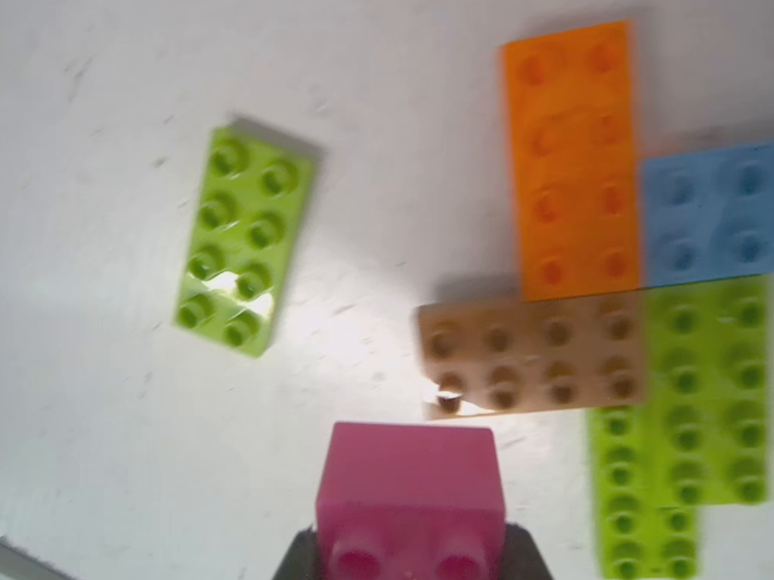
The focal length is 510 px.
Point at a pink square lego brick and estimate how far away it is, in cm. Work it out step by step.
Location: (409, 499)
Endpoints: (318, 538), (502, 545)
Span in the image = sqrt((502 - 318)^2 + (545 - 538)^2) = 184 px
True span: about 3.0 cm
Depth = focal length * true span / span in the image = 510 * 3.0 / 184 = 8.3 cm
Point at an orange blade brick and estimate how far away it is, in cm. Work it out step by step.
Location: (565, 72)
Endpoints: (514, 167), (634, 156)
Span in the image = sqrt((634 - 514)^2 + (167 - 156)^2) = 121 px
True span: about 3.0 cm
Depth = focal length * true span / span in the image = 510 * 3.0 / 121 = 12.6 cm
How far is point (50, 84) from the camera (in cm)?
16.3
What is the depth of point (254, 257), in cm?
15.9
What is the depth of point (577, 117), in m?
0.135
